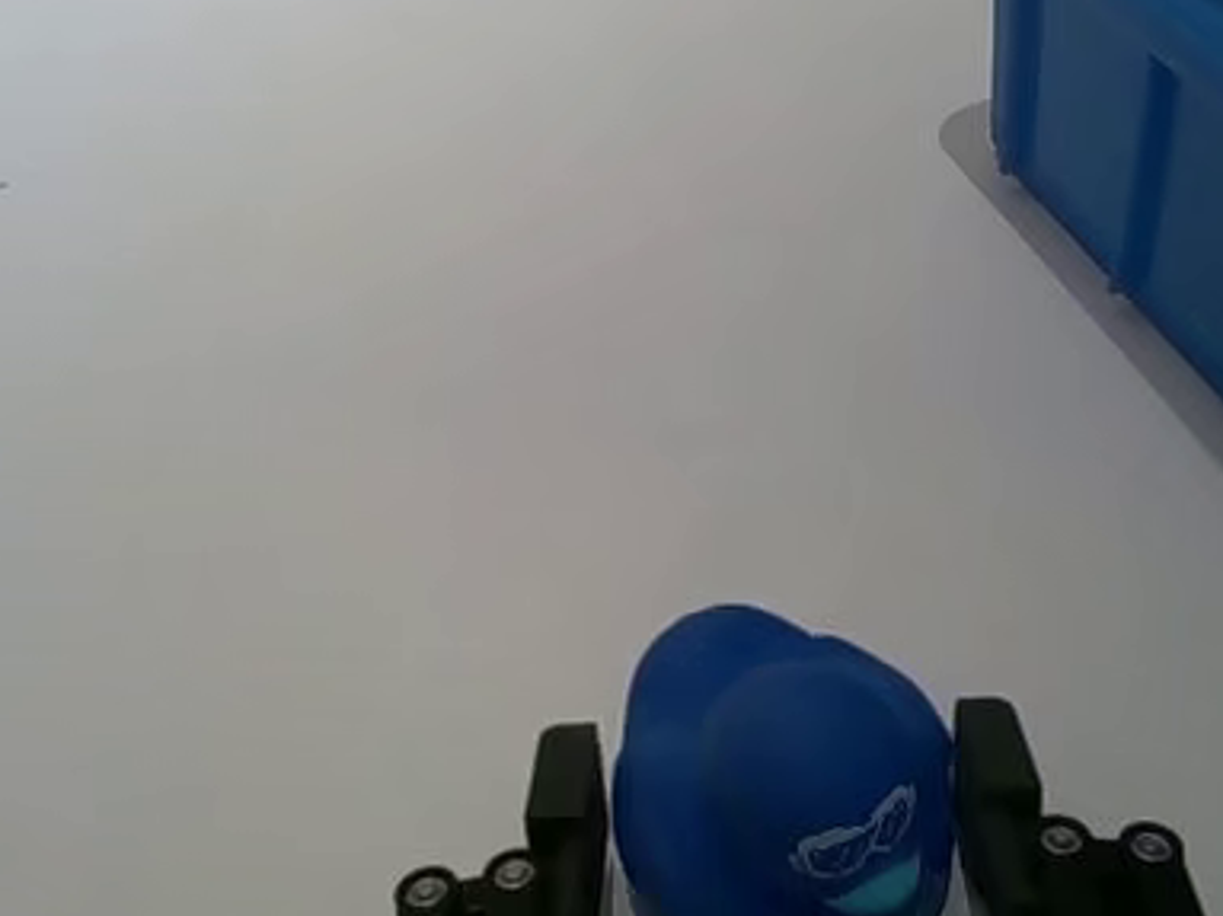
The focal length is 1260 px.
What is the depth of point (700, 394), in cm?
24.1
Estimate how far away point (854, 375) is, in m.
0.243
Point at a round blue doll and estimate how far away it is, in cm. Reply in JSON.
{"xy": [787, 805], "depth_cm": 14.4}
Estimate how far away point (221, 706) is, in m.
0.197
